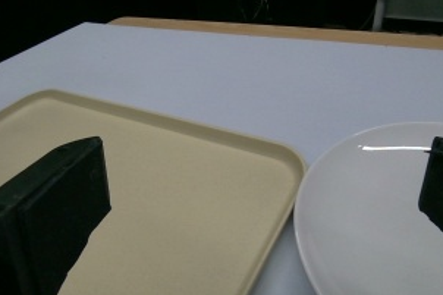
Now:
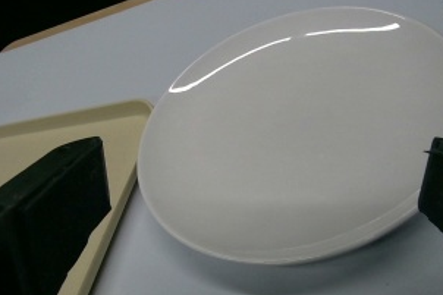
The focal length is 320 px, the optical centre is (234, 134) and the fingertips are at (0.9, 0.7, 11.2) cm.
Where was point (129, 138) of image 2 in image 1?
[265, 178]
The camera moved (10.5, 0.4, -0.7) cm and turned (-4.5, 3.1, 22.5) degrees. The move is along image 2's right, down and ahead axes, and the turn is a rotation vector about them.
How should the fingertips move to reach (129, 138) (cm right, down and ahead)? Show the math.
In image 1: (265, 178)
Lens distortion: small
Without the rotation = (265, 178) rotated by (4.5, -3.1, -22.5) degrees = (257, 141)
Shift in x = 257 − 129 = 128 px
Pixels from centre = 257 − 234 = 23 px
Depth = (focal length × move right − pixels from centre × move ahead) ÷ shift = (320 × 10.5 − 23 × (-0.7)) ÷ 128 = (3360 − (-16.1)) ÷ 128 = 3376.1 ÷ 128 = 26.4 cm
Right of the camera = (x − centre x) × depth ÷ focal length = (129 − 234) × 26.4 ÷ 320 = -8.7 cm
Down from the camera = (y − centre y) × depth ÷ focal length = (138 − 134) × 26.4 ÷ 320 = 0.3 cm
Offset = (right, down, depth) − fingertips = (-8.7, 0.3, 26.4) − (0.9, 0.7, 11.2) = (-9.6, -0.4, 15.2) cm
If I closed now, would that point be between the fingertips? no
